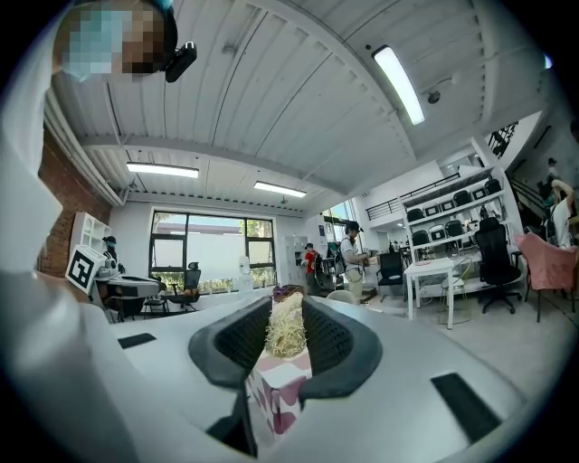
The scene depth at the point at (185,222) is 3.27 m.
Of the point at (173,277) and the point at (339,123), the more remote from the camera is the point at (173,277).
Measured in 3D, the distance from the point at (339,123) to the point at (173,277) is 4.78 m.
